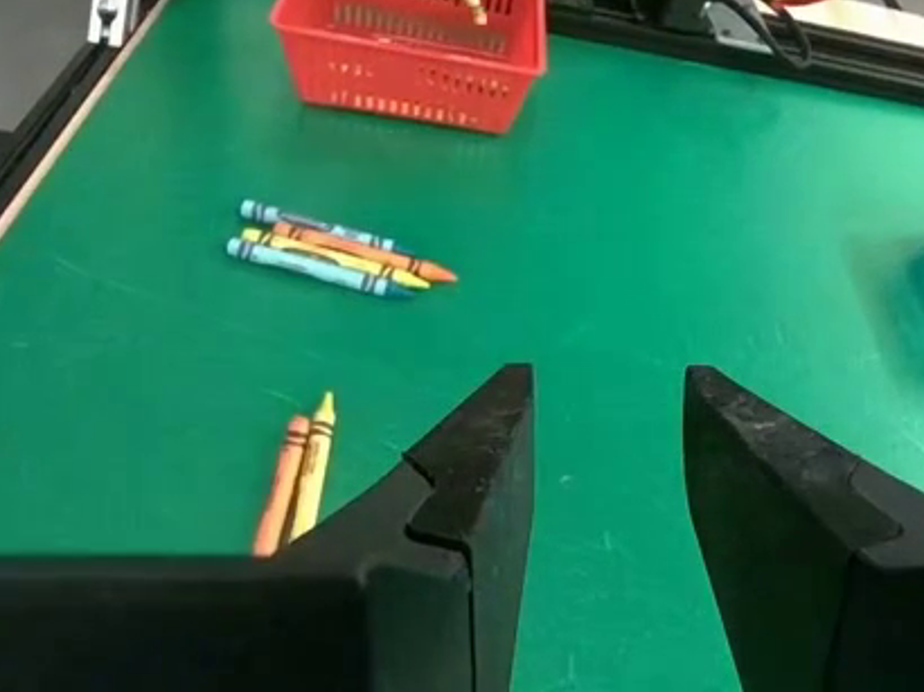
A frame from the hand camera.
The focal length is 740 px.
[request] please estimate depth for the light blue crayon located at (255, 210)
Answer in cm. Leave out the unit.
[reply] 37
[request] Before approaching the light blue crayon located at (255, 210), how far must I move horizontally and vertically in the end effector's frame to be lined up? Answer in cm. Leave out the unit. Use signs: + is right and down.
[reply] (-16, 4)
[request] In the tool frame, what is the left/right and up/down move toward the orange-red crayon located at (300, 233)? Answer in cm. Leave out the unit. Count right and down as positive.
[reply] (-14, 5)
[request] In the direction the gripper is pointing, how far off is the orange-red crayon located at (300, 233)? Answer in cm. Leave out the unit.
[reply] 25
